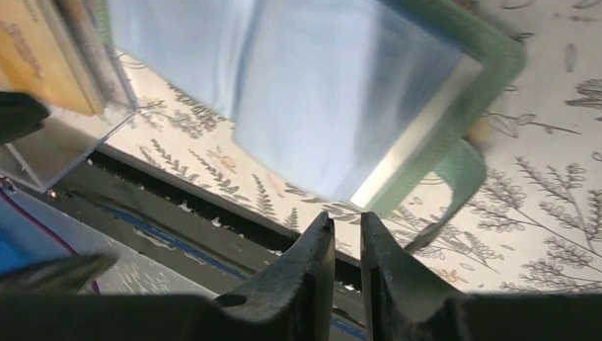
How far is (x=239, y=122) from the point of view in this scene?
187 millimetres

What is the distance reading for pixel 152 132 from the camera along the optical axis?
25.7 centimetres

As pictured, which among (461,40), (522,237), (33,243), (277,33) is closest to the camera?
(461,40)

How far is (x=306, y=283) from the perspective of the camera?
84 millimetres

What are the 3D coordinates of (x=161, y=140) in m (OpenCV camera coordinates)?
(-0.080, -0.017, 0.258)

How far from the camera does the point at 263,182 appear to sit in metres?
0.232

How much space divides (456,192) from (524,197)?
0.084ft

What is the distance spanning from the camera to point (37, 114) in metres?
0.145

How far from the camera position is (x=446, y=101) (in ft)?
0.426

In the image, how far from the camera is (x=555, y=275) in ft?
0.551

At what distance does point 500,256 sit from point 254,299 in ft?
0.463

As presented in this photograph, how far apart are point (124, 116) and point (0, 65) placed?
69 mm

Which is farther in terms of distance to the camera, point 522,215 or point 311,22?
point 522,215

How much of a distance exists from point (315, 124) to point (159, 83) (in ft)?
0.322

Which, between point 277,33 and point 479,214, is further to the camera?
point 479,214

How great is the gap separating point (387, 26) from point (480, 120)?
0.151 feet

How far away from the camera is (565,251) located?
0.156m

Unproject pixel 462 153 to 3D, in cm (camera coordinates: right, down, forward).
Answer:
(5.8, -0.6, 14.9)

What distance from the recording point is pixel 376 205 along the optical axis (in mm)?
188

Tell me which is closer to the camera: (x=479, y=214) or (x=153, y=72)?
(x=479, y=214)

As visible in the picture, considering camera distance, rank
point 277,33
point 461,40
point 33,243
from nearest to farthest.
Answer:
point 461,40 < point 277,33 < point 33,243

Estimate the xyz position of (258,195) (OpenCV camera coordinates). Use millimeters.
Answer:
(-23, 14, 245)

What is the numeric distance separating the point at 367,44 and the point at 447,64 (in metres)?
0.025
